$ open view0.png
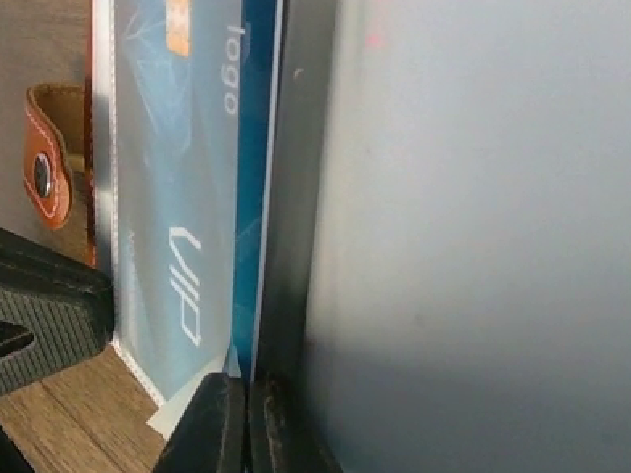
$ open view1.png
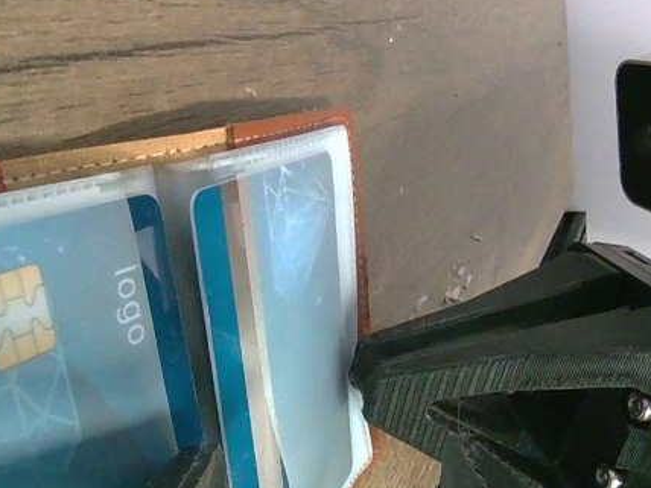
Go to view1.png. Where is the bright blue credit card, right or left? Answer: left
